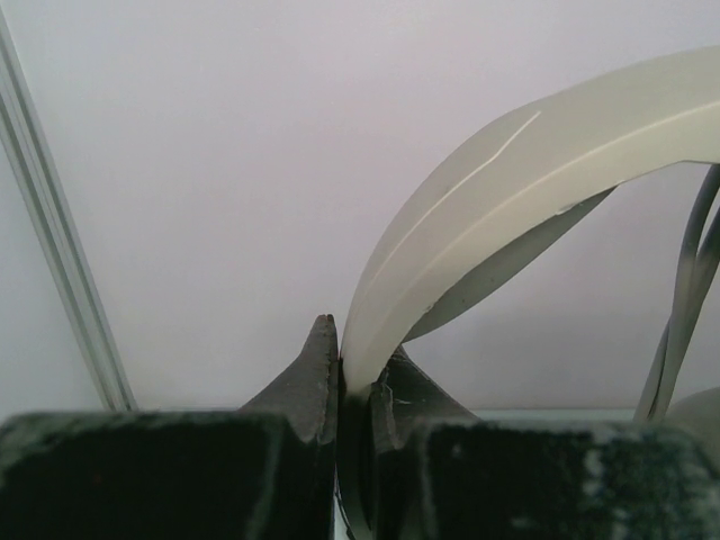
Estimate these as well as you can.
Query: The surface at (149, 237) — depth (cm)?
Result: 60.9 cm
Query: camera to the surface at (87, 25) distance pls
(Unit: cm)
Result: 50.7 cm
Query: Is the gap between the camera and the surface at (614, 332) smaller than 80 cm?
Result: yes
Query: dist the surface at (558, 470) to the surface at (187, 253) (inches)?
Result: 24.7 in
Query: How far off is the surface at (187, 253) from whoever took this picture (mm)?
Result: 613 mm
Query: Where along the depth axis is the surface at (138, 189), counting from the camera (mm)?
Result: 583 mm
